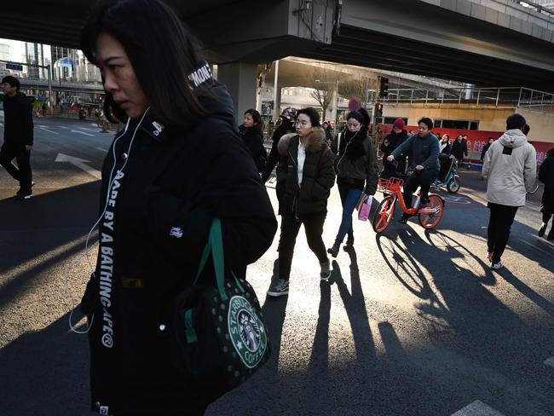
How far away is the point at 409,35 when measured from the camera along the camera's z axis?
17453 millimetres

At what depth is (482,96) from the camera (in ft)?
105

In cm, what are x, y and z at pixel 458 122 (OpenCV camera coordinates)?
(1350, -636, 3222)

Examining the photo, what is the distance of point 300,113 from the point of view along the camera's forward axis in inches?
177

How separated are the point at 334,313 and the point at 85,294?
9.82ft

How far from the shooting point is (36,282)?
4484mm

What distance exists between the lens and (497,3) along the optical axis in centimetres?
1894

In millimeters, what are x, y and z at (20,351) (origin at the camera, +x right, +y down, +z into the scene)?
(-1919, 1072, 3242)

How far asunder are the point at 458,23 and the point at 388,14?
4631 mm

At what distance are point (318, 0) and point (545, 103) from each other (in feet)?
78.2

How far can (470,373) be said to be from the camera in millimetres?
3305

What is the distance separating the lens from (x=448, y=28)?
18719 mm

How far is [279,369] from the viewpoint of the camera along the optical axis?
10.5 feet

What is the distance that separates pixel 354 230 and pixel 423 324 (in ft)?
11.8

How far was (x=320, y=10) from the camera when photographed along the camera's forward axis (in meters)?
13.5

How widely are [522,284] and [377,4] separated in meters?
13.4

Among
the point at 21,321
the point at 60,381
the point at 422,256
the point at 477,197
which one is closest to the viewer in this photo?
the point at 60,381

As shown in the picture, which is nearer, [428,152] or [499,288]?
[499,288]

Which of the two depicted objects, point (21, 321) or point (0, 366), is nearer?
point (0, 366)

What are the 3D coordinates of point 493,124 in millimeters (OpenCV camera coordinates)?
(14802, -5693, 29750)

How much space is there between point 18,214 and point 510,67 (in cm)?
2920

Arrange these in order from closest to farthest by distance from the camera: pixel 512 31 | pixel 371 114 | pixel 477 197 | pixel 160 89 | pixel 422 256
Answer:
1. pixel 160 89
2. pixel 422 256
3. pixel 477 197
4. pixel 512 31
5. pixel 371 114

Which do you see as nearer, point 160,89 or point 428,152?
point 160,89
